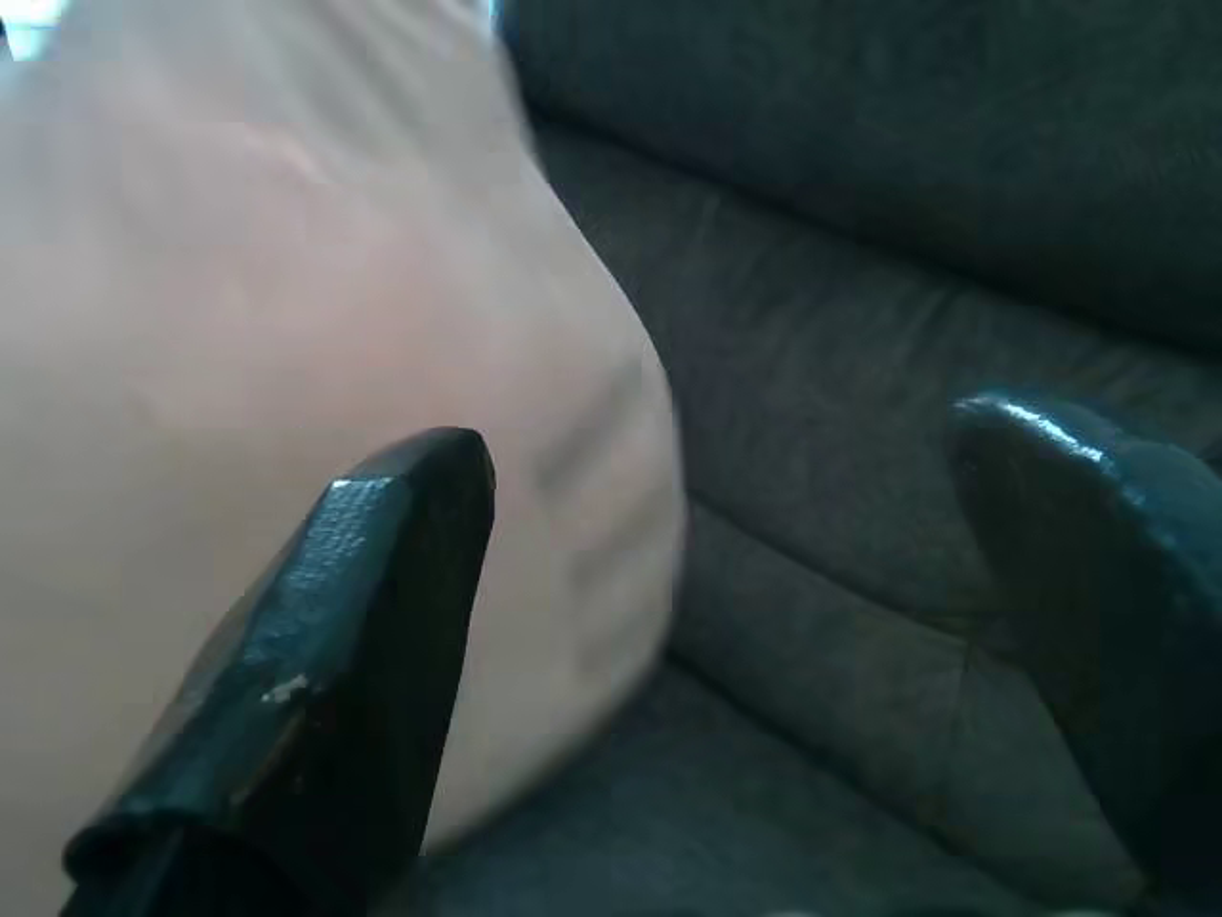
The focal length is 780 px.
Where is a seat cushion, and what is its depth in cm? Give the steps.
Position in the image: (816, 352)
Edges: (764, 715), (927, 266)
Span in the image = sqrt((927 - 764)^2 + (715 - 266)^2) = 478 px
Physical span: about 29.4 cm
Depth = focal length * physical span / span in the image = 780 * 29.4 / 478 = 48.0 cm
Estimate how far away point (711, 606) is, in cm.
50.5
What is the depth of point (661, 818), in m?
0.439
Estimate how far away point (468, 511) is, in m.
0.091
